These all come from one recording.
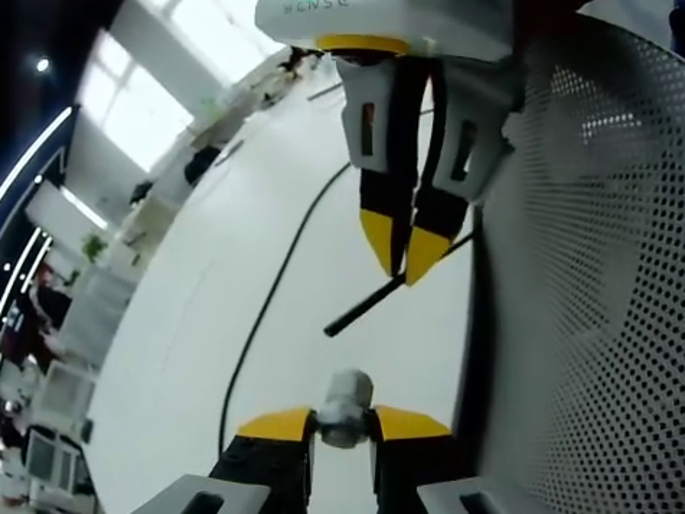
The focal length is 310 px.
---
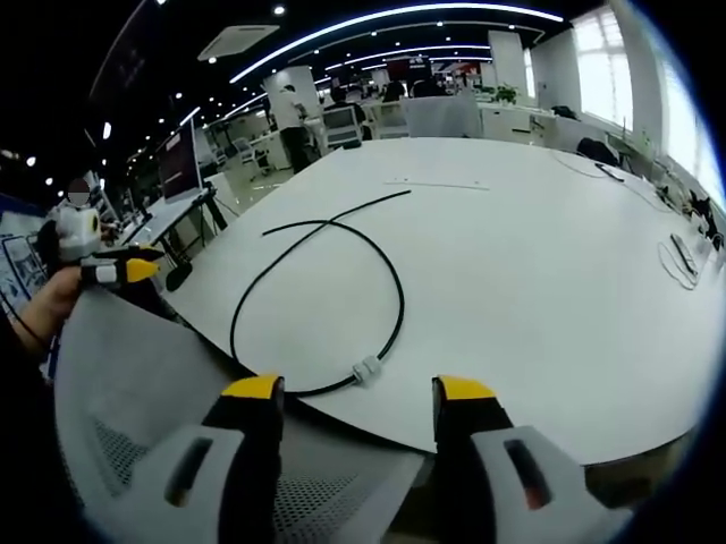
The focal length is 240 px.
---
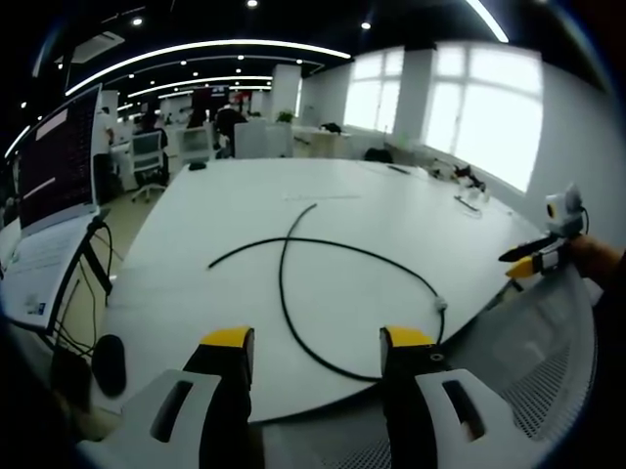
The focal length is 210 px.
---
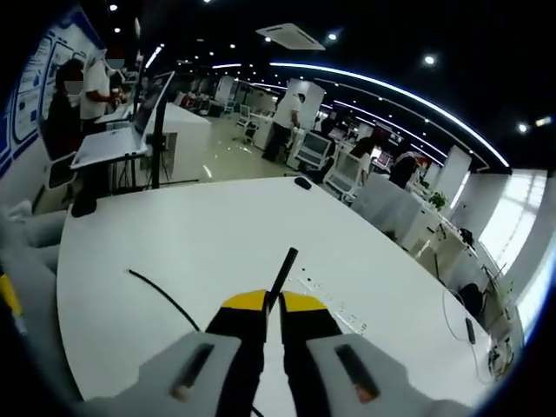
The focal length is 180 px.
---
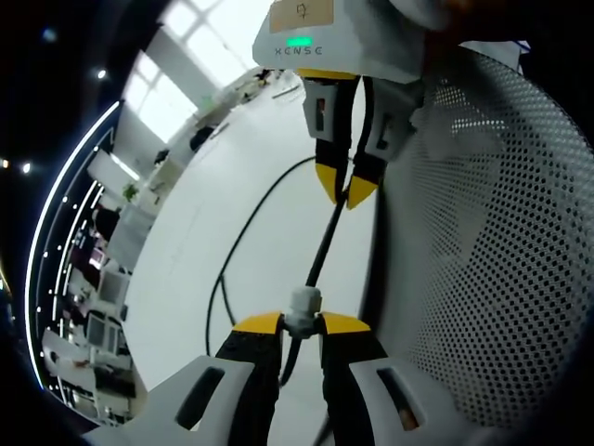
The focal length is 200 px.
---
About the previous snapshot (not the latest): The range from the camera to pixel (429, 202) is 2.354 m.
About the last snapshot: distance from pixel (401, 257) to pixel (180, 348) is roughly 0.500 m
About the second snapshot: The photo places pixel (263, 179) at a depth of 4.245 m.
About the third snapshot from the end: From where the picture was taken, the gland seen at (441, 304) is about 0.328 m away.
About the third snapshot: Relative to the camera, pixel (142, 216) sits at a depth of 1.924 m.
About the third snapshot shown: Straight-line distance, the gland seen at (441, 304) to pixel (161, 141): 3.079 m.
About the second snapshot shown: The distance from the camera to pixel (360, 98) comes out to 2.701 m.
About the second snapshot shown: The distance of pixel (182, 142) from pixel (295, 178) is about 0.484 m.
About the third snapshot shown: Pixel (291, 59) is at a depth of 3.787 m.
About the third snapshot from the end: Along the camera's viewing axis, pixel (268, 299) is 0.324 m out.
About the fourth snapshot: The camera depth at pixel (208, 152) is 3.322 m.
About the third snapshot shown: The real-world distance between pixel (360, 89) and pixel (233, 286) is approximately 4.306 m.
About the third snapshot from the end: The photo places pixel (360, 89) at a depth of 3.267 m.
